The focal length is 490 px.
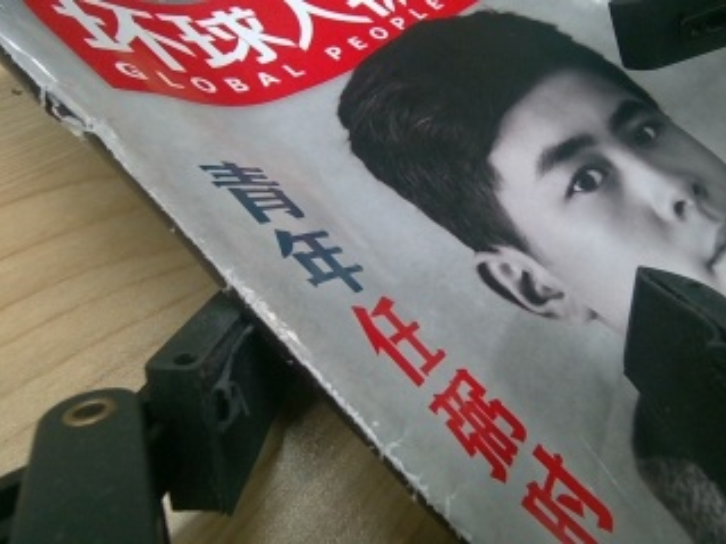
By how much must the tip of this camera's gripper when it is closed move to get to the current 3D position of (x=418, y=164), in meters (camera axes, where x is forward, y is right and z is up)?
(0.011, -0.006, 0.035)

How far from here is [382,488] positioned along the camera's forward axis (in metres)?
0.095

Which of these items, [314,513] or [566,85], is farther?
[566,85]

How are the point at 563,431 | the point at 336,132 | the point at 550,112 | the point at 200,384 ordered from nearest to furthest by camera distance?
the point at 200,384
the point at 563,431
the point at 336,132
the point at 550,112

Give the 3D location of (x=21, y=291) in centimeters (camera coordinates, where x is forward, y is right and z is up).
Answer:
(11.0, -7.1, -0.4)

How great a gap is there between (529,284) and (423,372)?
0.112 feet

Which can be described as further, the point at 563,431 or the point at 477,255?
the point at 477,255

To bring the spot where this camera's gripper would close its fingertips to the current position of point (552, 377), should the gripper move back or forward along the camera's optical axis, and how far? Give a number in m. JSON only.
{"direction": "back", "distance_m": 0.020}

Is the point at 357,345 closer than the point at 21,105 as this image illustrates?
Yes

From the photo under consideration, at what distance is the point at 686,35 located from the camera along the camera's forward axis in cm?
13.2

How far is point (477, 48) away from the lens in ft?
0.534

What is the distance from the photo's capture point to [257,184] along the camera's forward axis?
0.101m

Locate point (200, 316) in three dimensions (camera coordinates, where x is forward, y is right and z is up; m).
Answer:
(0.077, -0.024, -0.007)

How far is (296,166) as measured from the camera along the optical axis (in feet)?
0.369

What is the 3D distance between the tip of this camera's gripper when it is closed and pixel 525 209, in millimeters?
31

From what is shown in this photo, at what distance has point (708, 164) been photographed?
146 millimetres

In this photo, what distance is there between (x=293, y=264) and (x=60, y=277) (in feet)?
0.188

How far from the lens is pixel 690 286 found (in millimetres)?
78

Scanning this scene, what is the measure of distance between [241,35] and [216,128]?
4.5 centimetres

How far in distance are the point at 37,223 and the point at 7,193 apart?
0.012 m

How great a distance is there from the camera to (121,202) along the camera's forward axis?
0.124 meters

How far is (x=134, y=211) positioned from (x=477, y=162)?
0.085 meters

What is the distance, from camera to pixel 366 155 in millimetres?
123

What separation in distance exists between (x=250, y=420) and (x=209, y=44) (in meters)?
0.099

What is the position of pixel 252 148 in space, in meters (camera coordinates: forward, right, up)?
(0.110, -0.024, 0.027)

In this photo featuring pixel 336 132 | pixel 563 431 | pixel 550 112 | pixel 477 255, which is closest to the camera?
pixel 563 431

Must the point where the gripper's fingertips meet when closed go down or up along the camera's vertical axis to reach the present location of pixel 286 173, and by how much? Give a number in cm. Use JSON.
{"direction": "up", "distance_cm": 2.9}
